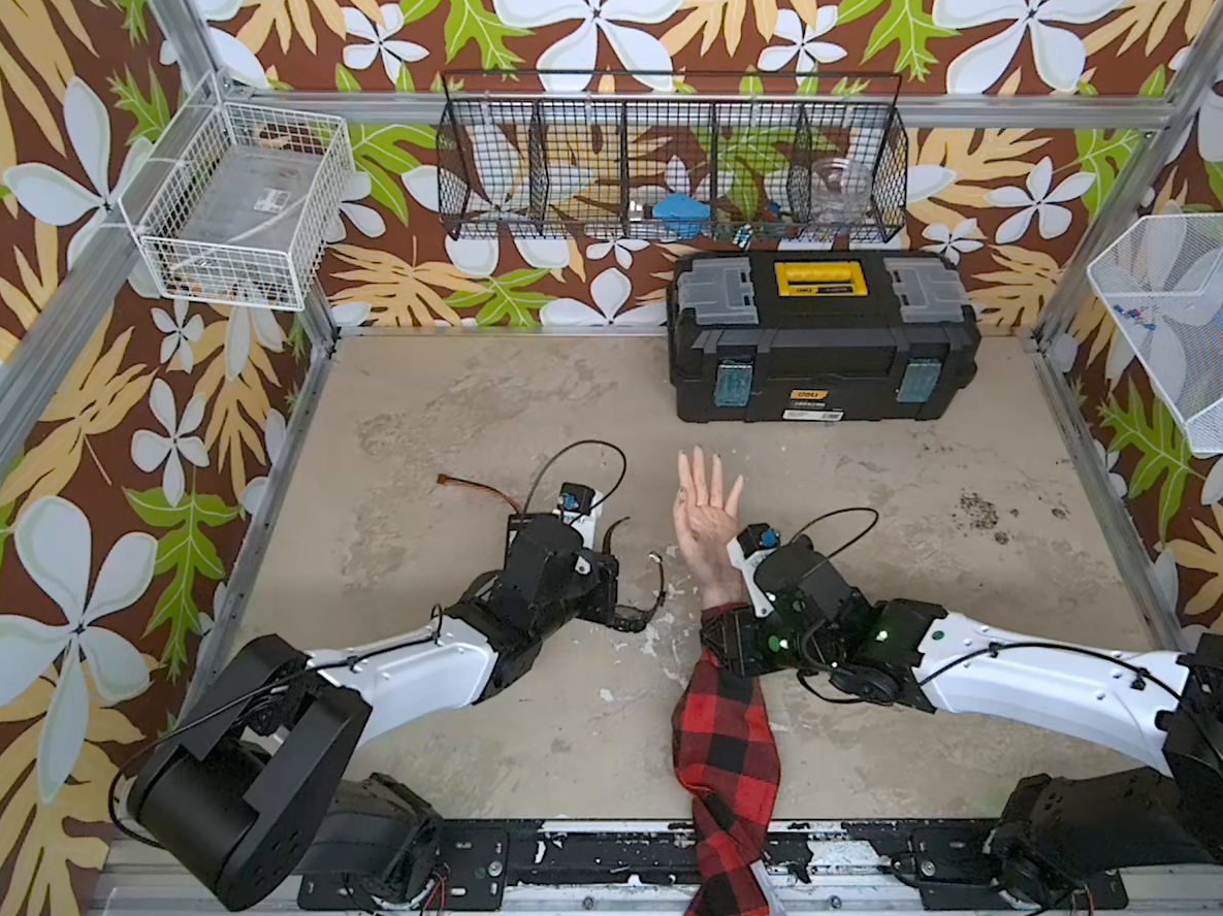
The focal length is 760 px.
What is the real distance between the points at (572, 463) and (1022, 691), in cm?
67.5
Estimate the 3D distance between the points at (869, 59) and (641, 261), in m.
0.426
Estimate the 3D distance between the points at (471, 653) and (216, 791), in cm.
20.7
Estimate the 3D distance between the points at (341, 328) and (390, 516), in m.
0.410
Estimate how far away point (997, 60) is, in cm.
92.2
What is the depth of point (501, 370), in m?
1.190
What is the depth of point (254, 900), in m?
0.439
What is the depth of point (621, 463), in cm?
74.3
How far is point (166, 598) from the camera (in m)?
0.867
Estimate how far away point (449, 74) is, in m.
0.923
